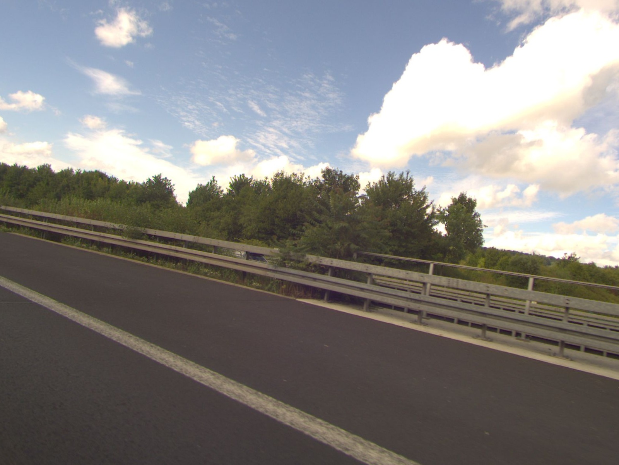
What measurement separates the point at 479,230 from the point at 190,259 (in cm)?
3365

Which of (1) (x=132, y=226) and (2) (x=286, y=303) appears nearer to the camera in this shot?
(2) (x=286, y=303)

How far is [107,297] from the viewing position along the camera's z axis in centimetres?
703

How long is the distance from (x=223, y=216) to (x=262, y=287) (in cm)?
3268

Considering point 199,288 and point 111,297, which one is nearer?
point 111,297

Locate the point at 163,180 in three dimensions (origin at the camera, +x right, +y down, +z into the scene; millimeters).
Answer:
(-21265, -7218, 57500)

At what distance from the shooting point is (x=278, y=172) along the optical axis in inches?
1765

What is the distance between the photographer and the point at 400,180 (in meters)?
31.2

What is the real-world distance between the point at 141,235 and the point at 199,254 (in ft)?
10.1

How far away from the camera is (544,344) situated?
739 centimetres

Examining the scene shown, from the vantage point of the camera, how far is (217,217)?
4151 cm

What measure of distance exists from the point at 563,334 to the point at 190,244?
35.7 feet

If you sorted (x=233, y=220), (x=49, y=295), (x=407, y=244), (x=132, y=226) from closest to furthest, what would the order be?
1. (x=49, y=295)
2. (x=132, y=226)
3. (x=407, y=244)
4. (x=233, y=220)

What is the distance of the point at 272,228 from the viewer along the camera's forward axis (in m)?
38.4

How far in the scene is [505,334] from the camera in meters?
8.63

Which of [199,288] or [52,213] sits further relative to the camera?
[52,213]

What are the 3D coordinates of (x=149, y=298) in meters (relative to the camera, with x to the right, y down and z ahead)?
(-2.99, 1.20, 7.34)

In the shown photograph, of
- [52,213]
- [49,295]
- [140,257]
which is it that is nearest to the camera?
[49,295]

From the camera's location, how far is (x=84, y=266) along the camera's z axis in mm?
10566

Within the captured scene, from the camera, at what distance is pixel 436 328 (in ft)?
25.4

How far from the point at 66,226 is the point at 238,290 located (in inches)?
407

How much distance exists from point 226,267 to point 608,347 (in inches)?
355

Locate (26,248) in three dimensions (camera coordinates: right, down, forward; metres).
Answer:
(-9.21, 0.50, 13.07)
